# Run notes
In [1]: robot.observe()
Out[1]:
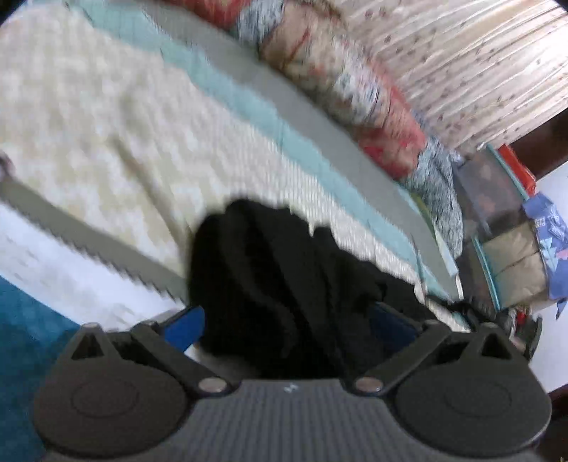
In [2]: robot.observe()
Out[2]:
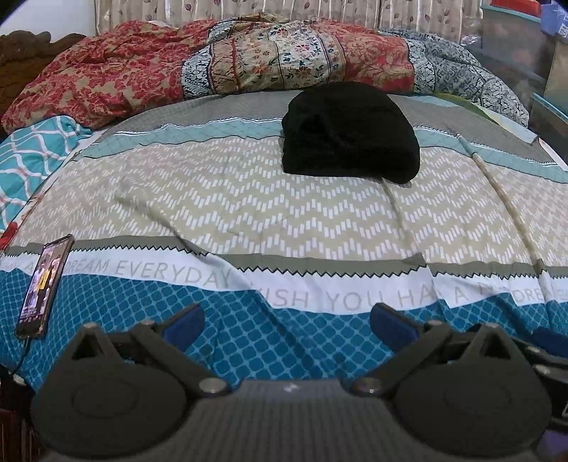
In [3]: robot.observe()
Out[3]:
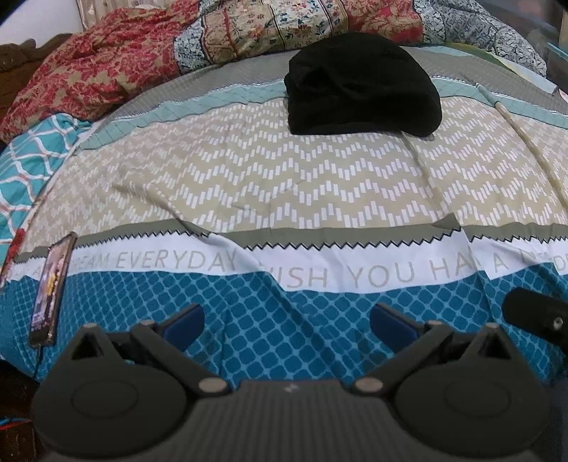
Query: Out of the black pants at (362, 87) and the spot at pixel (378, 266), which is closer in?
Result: The spot at pixel (378, 266).
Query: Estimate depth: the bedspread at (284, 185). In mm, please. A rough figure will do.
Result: 262 mm.
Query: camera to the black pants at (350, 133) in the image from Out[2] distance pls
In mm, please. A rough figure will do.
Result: 332 mm.
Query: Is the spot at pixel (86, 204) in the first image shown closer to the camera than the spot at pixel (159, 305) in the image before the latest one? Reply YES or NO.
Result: YES.
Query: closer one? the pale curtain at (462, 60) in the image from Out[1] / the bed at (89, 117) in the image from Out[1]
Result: The bed.
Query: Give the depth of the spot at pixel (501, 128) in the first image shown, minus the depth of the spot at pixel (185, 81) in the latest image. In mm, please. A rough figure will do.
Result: 581 mm.
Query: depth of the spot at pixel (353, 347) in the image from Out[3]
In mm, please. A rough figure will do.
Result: 166 mm.
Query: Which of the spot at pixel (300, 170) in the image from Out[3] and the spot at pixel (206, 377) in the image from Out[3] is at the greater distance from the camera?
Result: The spot at pixel (300, 170) in the image from Out[3].
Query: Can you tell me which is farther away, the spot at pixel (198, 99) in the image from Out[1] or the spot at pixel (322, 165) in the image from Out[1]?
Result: The spot at pixel (322, 165) in the image from Out[1].
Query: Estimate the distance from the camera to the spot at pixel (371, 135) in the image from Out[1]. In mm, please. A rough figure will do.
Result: 643 mm.
